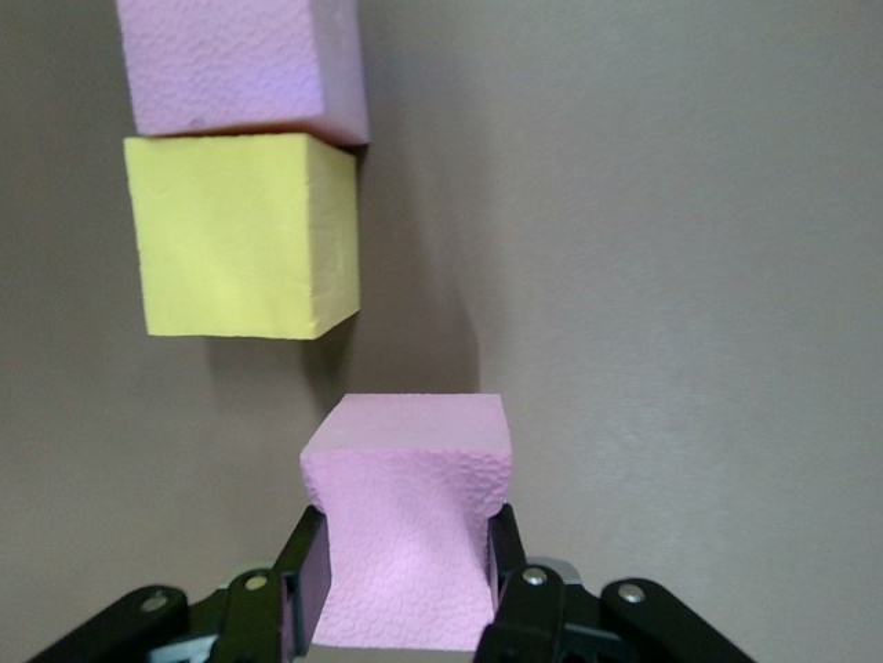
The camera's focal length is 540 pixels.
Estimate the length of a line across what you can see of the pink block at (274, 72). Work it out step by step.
Real size ≈ 7.7 cm
Edges: (129, 72), (360, 72)
Apparent size = 360 − 129 = 231 px
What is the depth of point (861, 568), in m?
0.230
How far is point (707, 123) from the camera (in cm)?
20.3
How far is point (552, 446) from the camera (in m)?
0.233
